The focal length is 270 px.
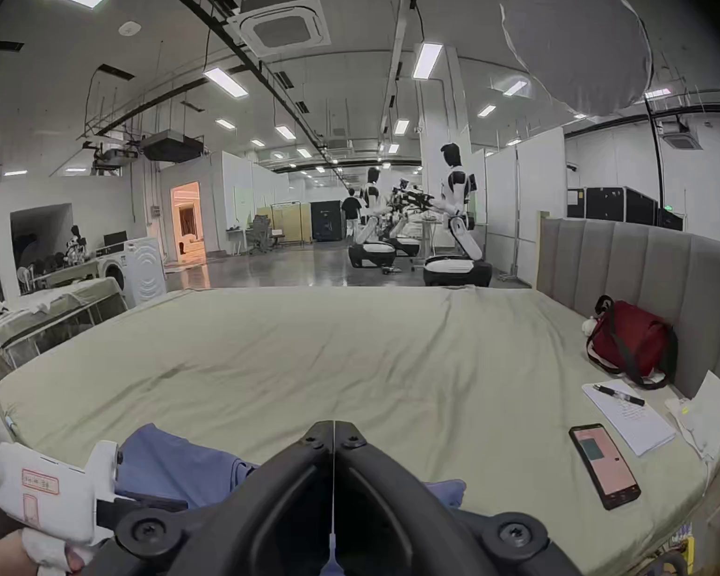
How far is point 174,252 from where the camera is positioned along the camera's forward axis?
6.672m

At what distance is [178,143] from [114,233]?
10.097 ft

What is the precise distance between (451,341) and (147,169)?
886.3cm

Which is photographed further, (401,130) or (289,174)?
(289,174)

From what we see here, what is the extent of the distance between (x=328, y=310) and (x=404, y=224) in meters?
4.404

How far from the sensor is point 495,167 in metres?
3.402

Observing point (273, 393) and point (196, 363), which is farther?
point (196, 363)

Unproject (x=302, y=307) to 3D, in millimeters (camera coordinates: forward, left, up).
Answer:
(933, 207, -68)

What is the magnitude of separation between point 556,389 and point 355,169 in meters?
8.460

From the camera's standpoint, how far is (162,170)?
6091 millimetres

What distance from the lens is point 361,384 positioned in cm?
47.7

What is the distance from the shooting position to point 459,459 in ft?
0.964

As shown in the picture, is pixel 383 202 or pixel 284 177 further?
pixel 284 177

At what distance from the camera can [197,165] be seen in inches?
240.64

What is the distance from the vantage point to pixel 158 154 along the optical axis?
5.044 m

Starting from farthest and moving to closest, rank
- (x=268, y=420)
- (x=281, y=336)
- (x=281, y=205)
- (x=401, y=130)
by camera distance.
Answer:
1. (x=281, y=205)
2. (x=401, y=130)
3. (x=281, y=336)
4. (x=268, y=420)

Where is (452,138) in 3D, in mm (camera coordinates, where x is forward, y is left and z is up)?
(5266, -2136, 3408)

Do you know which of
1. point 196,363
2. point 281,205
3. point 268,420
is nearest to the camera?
point 268,420

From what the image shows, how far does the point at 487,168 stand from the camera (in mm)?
3690

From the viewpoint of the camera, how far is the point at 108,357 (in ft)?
1.695

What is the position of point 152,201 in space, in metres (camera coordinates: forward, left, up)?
(5.976, 5.994, 2.730)

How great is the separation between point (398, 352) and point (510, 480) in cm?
37.8

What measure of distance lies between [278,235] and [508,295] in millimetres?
7205
